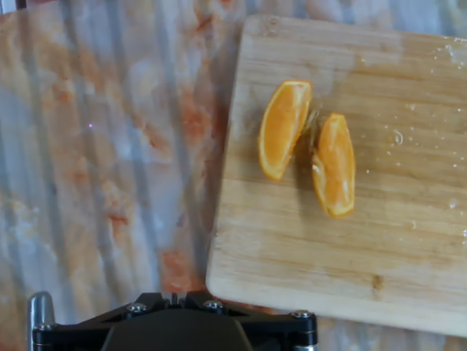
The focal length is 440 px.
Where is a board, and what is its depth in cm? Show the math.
Pixel: (383, 266)
Edges: (345, 318), (383, 31)
Size in the image = √((383 - 345)² + (318 - 31)²) = 290 px
True size ≈ 23.8 cm
Distance = focal length · true size / size in the image = 440 · 23.8 / 290 = 36.1 cm
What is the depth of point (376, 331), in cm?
36.6
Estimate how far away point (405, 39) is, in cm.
36.5
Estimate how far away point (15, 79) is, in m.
0.395
